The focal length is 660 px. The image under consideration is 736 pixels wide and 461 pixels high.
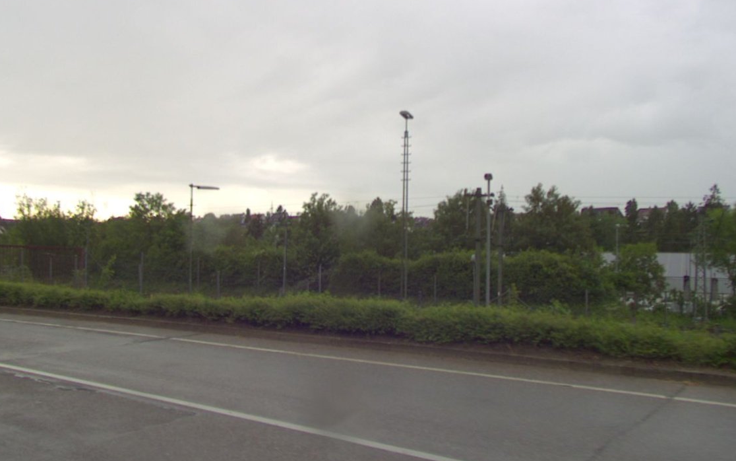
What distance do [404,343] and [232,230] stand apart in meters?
68.5

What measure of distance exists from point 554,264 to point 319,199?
92.0 feet

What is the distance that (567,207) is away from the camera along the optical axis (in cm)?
6256

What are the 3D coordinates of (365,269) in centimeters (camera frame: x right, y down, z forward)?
(-35, 355, 6076)

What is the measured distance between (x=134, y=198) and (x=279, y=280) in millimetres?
24308

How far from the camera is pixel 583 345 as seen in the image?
904cm

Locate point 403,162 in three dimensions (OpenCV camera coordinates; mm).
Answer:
(2045, -3973, 39962)

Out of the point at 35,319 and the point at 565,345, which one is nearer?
the point at 565,345

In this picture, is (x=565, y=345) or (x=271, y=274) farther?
(x=271, y=274)

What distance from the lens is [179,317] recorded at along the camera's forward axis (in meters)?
13.4

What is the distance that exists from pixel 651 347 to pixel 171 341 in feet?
24.1

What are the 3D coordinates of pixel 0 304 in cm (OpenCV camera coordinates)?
(-1002, 194, 1709)

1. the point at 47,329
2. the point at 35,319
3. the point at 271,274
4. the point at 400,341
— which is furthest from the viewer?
the point at 271,274

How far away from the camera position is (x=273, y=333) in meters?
11.4

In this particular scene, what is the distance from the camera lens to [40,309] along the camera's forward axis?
52.5 ft

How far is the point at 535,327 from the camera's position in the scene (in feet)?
30.7

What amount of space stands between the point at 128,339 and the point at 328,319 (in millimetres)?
3610

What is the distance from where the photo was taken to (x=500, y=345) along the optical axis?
31.4ft

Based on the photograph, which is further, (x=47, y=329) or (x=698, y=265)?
(x=698, y=265)

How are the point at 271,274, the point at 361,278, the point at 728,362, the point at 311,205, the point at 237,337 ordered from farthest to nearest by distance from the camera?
the point at 311,205, the point at 271,274, the point at 361,278, the point at 237,337, the point at 728,362

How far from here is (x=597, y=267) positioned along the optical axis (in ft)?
179

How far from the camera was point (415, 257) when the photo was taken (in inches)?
2595

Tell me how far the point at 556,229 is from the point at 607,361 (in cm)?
5359
